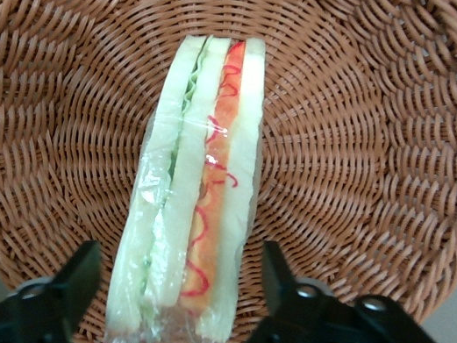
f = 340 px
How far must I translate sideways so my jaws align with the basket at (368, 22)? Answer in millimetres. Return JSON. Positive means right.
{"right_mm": 103}
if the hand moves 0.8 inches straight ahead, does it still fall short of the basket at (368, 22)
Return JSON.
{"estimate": true}
